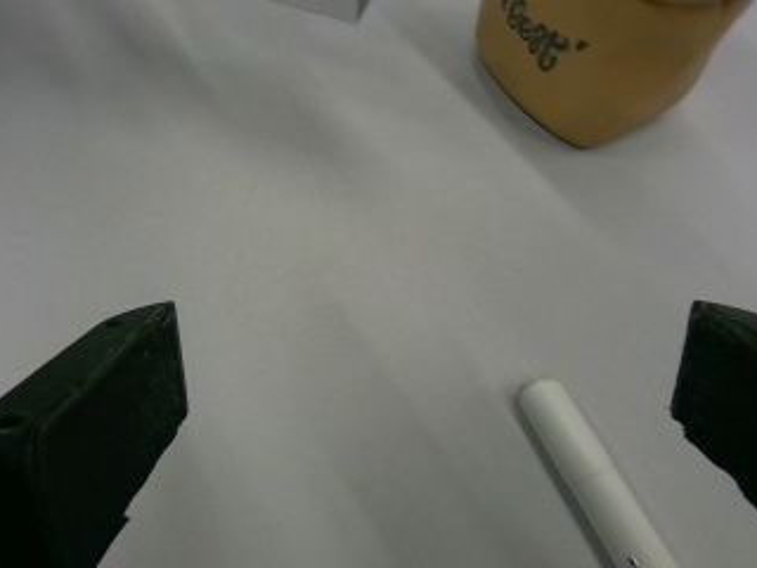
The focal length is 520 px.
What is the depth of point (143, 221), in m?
0.17
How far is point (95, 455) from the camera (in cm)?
6.6
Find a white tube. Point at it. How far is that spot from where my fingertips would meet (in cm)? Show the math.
Where the fingertips would meet: pixel (420, 323), depth: about 11.2 cm
White tube: pixel (599, 479), depth: about 12.7 cm
Ahead = object depth - fingertip depth = 12.7 - 11.2 = 1.5 cm
Right of the fingertips: about 4.6 cm
Down from the fingertips: about 4.0 cm
Total distance = sqrt(ahead^2 + right^2 + down^2) = sqrt(1.5^2 + 4.6^2 + 4.0^2) = 6.3 cm
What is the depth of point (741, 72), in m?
0.22
